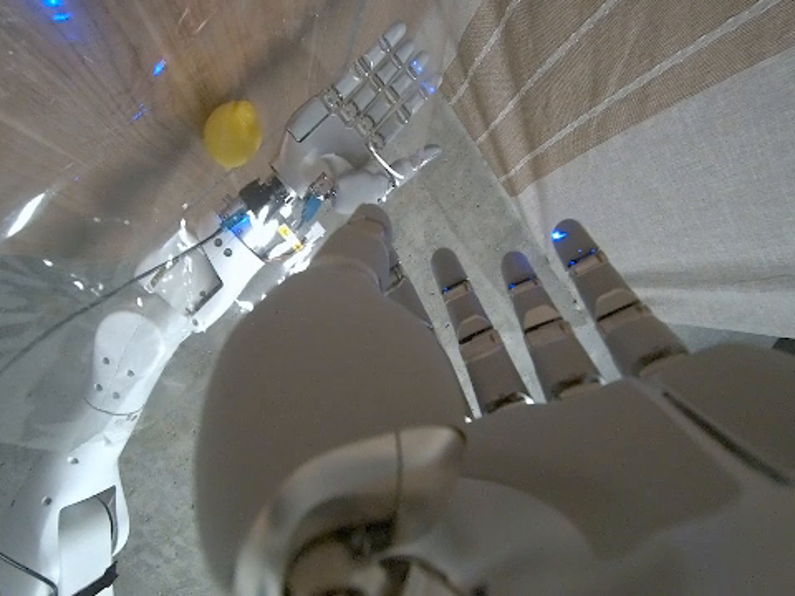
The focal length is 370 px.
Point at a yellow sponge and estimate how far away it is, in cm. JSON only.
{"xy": [231, 126], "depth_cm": 39.6}
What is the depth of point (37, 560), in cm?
39.0
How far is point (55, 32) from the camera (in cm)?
20.8
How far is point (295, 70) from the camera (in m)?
0.486
